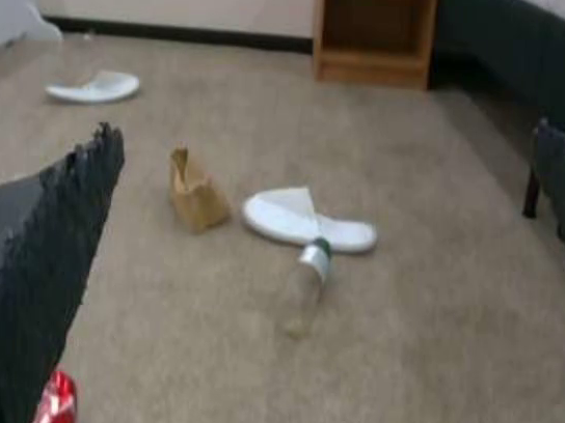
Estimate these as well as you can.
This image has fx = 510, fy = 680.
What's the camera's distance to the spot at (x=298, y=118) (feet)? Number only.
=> 4.8
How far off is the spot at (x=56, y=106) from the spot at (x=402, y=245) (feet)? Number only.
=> 3.3
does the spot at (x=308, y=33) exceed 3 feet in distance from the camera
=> yes
